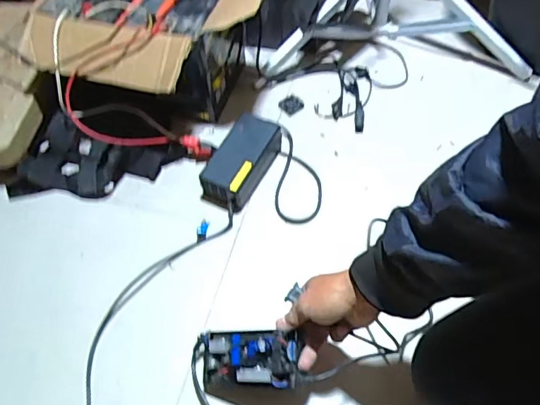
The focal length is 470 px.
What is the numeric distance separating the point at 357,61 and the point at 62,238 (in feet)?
2.209

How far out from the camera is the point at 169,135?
85.0 centimetres

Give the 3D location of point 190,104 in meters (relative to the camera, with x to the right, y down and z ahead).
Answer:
(-0.153, -0.188, 0.904)

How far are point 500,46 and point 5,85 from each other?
943 millimetres

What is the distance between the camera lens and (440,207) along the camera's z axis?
374mm

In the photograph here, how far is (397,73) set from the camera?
97.5 centimetres

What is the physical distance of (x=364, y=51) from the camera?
1009mm

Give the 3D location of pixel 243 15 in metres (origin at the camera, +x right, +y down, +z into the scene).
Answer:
(-0.041, -0.291, 0.733)

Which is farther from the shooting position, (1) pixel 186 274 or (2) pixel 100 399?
(1) pixel 186 274

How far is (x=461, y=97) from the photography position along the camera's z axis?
942 millimetres

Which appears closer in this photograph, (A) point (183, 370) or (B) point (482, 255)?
(B) point (482, 255)

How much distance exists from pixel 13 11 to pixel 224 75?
0.486 meters

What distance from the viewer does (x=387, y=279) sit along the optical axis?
46.6 centimetres

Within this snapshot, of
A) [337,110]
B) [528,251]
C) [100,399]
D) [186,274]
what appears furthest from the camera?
[337,110]

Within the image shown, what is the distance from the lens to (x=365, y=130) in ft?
2.948

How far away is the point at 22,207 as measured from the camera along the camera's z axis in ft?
2.710

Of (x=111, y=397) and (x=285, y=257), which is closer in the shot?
(x=111, y=397)

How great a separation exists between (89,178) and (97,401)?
0.371 metres

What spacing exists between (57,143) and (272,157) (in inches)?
15.43

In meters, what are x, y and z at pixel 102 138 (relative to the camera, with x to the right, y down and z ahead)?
(-0.279, -0.107, 0.786)

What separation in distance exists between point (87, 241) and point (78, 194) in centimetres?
9.5

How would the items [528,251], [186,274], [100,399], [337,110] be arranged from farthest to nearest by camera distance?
[337,110], [186,274], [100,399], [528,251]

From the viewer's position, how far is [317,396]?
644 mm
